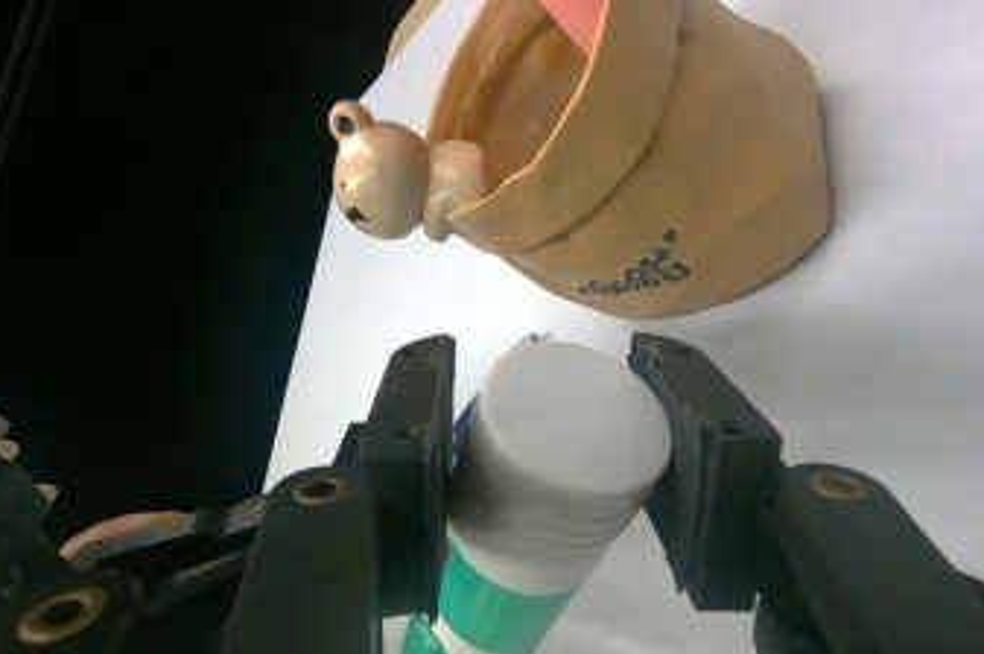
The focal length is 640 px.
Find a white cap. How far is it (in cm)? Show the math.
Location: (570, 430)
Edge pixels: (497, 580), (608, 358)
Size in the image = sqrt((608 - 497)^2 + (580 - 358)^2) = 248 px
Physical size: about 3.4 cm
Distance from the camera = focal length * physical size / size in the image = 640 * 3.4 / 248 = 8.8 cm
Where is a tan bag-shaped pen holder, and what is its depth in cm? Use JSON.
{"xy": [684, 176], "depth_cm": 12.8}
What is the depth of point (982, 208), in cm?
12.2
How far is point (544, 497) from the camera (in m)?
0.076
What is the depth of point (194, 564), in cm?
16.6
